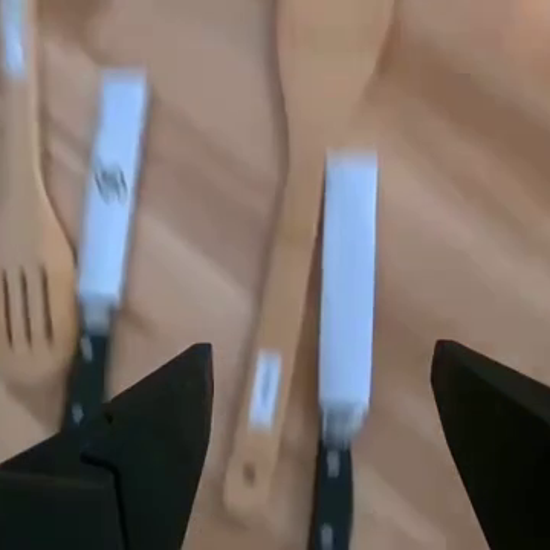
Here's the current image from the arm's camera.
Distance from the fingertips to the pale wooden spoon located at (x=300, y=199): 0.165 metres.
Centering the tool tip on the black-handled steel knife located at (x=347, y=291) calls for a sideways translation of 0.021 metres right.
I need to move sideways to line up with the slotted wooden turner located at (x=23, y=229), and the move is 0.158 metres left.
The distance from the camera to the slotted wooden turner located at (x=23, y=229) comes out to 0.278 metres.
Counting only the direction the gripper points, the black-handled steel knife located at (x=347, y=291) is ahead of the jaw tips by 0.139 metres.
